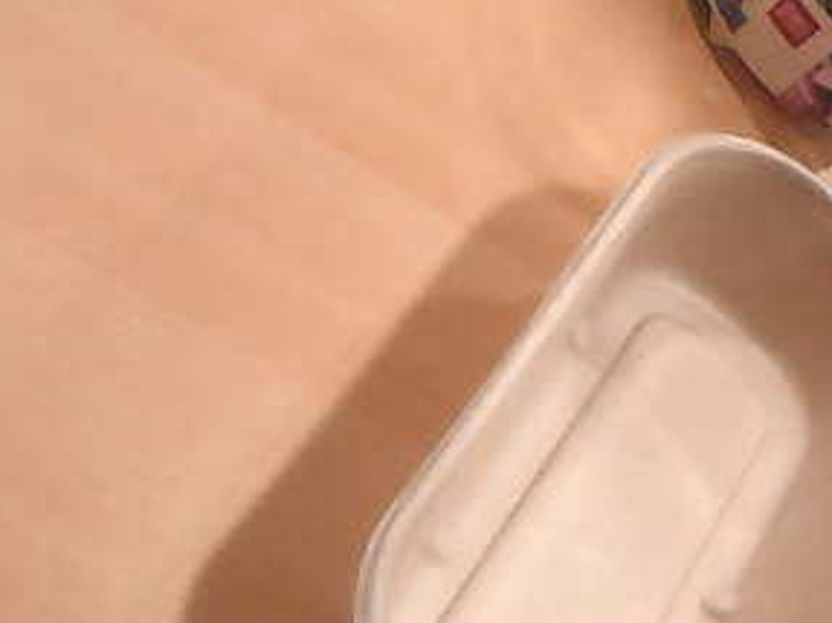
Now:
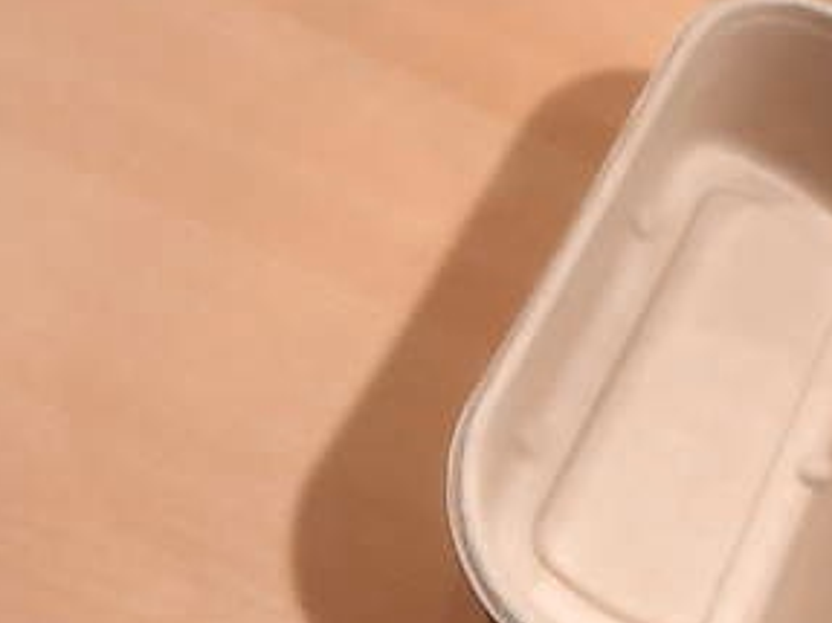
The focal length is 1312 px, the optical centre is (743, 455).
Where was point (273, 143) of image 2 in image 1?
[219, 217]
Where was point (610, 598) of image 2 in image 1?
out of view
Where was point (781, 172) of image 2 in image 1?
[719, 304]
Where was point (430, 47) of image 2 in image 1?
[390, 141]
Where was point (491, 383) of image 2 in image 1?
[415, 494]
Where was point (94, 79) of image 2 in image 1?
[43, 132]
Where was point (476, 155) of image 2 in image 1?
[422, 252]
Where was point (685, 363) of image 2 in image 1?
[604, 482]
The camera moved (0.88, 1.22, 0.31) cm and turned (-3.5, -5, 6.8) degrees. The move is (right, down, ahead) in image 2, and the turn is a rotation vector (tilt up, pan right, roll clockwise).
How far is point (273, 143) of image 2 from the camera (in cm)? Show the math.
Same point in image 1: (219, 217)
Lens distortion: small
With the camera's turn undone = (219, 217) rotated by (3.5, 5, -6.8) degrees = (314, 198)
Parallax in y = 198 - 143 = 55 px
Pixels from centre = 198 - 455 = -257 px
Depth = (focal length * move down - pixels from centre * move ahead) / parallax = (1312 * 1.22 - (-257) * 0.31) / 55 = (1600.64 - (-79.67)) / 55 = 1680.31 / 55 = 30.6 cm
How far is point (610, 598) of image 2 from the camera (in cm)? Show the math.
Same point in image 1: out of view, so can't triangulate
Estimated depth ~ 31.4 cm
